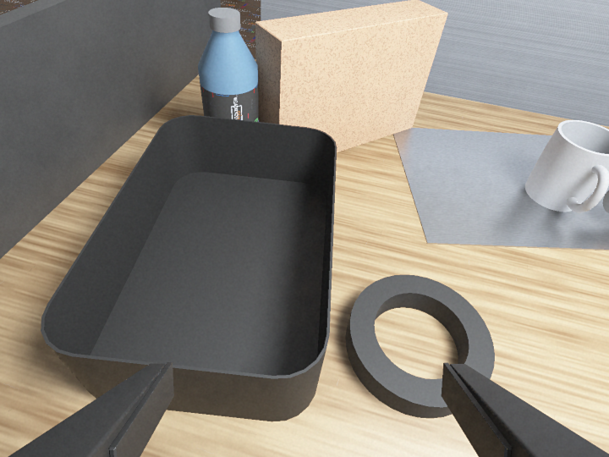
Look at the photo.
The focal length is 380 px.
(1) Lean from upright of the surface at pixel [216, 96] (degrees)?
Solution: 0°
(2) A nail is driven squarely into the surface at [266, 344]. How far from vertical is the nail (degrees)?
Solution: 0°
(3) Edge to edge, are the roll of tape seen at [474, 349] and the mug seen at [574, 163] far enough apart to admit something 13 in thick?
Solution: no
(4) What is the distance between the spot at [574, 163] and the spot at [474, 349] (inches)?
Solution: 10 in
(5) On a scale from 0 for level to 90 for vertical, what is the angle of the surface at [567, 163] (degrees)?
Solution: 89°
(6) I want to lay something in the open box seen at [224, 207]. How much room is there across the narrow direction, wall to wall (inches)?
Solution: 7 in
